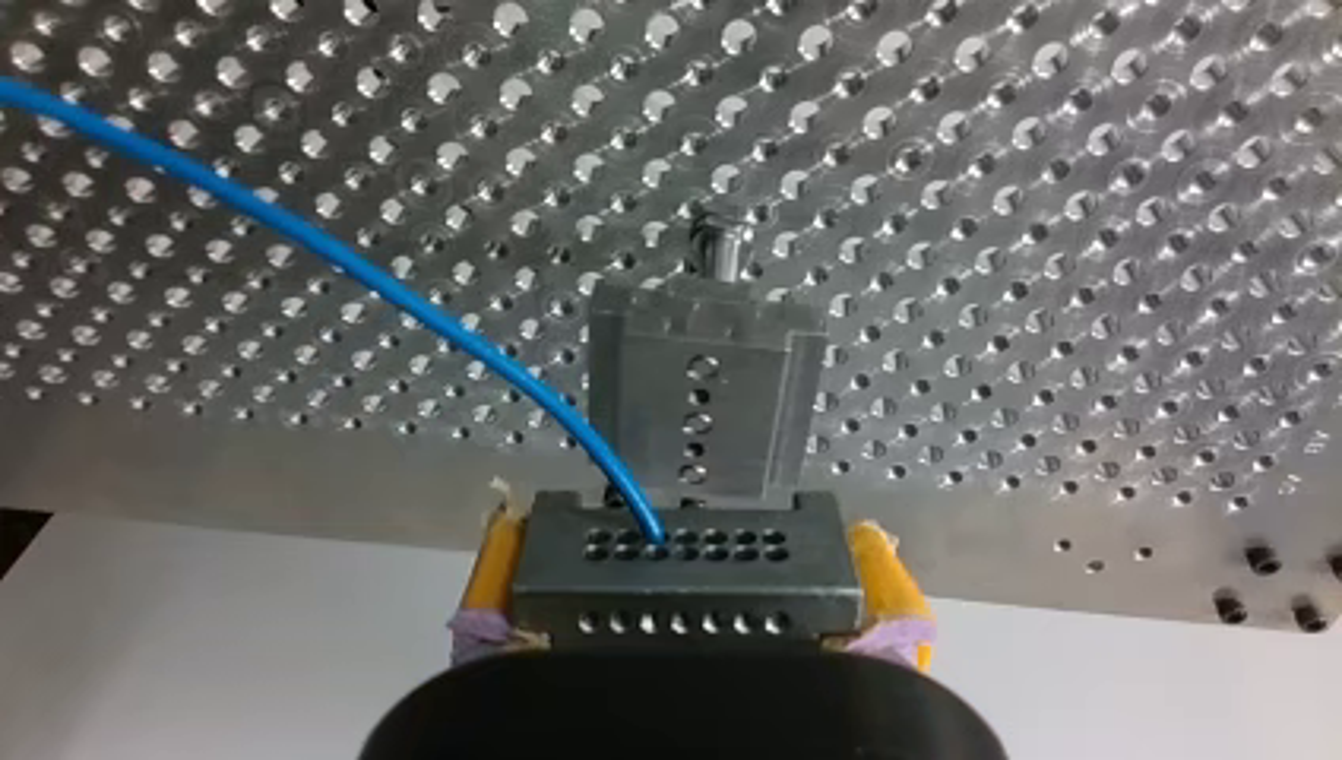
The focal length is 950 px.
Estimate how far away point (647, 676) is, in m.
0.082
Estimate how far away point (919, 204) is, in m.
0.274
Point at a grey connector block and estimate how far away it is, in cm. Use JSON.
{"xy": [707, 356], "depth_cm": 17.2}
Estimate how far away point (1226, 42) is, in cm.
23.8
